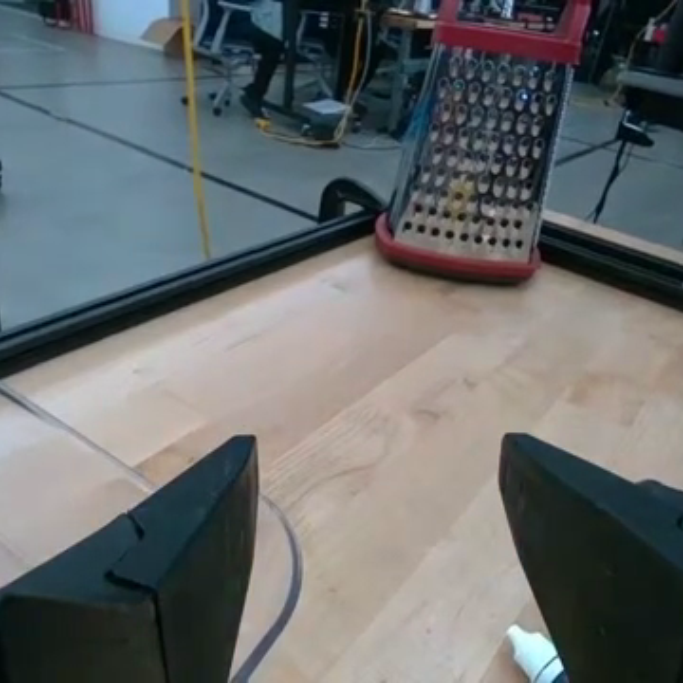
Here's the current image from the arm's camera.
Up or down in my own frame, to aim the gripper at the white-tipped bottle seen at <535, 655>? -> down
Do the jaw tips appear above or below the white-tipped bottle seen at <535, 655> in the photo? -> above
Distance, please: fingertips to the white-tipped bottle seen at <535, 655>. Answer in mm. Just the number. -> 177
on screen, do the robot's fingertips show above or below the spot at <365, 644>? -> above
